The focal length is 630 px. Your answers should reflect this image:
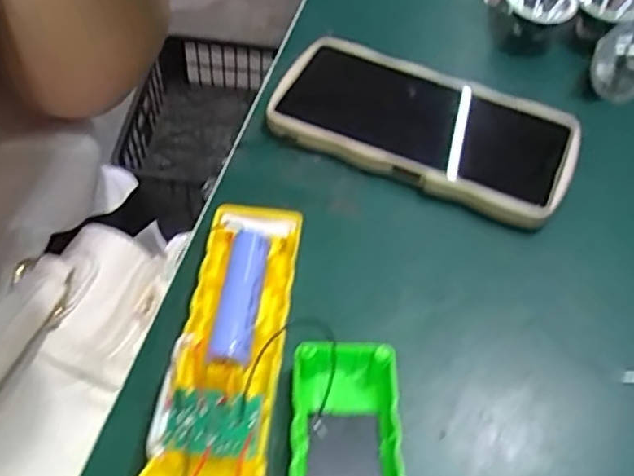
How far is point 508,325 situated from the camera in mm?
609

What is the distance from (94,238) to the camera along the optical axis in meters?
0.288

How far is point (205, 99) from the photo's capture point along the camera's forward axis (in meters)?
1.448

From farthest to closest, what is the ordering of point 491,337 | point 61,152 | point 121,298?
1. point 491,337
2. point 61,152
3. point 121,298

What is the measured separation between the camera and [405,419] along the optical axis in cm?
70.4

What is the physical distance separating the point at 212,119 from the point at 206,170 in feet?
0.416

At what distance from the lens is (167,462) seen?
0.235 meters

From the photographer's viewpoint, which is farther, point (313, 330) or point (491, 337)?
point (491, 337)

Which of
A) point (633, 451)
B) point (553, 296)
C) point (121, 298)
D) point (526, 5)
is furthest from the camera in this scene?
point (553, 296)

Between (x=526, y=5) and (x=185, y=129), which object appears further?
(x=185, y=129)

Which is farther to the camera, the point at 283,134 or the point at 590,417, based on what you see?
the point at 590,417

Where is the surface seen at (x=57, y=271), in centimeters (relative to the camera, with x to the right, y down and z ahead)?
(-10.7, 1.4, 25.7)

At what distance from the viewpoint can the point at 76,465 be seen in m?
0.263

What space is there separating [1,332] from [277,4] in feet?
5.125

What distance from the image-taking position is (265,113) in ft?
1.173

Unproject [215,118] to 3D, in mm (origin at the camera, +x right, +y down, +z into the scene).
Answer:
(-226, -263, 1393)

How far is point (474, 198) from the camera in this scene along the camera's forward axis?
33.4 cm

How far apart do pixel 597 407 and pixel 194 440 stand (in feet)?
1.401

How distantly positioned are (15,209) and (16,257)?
0.92 inches

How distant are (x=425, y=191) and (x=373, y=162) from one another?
0.106 feet

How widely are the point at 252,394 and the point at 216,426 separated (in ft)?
0.064

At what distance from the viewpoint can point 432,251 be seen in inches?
27.66

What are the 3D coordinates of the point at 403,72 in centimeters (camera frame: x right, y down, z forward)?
(5.2, -9.9, 37.9)
